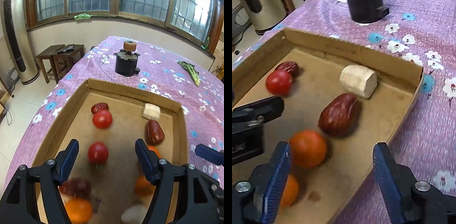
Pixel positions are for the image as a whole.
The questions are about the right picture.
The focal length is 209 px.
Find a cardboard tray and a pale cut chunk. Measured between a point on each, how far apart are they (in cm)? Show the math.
Cardboard tray: at (406, 94), depth ≈ 20.4 cm
Pale cut chunk: at (358, 81), depth ≈ 20.1 cm
Difference across the image ≈ 5.3 cm
Depth difference = 20.4 - 20.1 = 0.3 cm
Total distance = sqrt(difference across the image^2 + depth difference^2) = sqrt(5.3^2 + 0.3^2) = 5.3 cm
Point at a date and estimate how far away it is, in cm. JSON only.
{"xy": [340, 115], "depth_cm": 18.0}
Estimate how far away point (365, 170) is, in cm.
16.8
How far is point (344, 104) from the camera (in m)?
0.18
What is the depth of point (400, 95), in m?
0.21
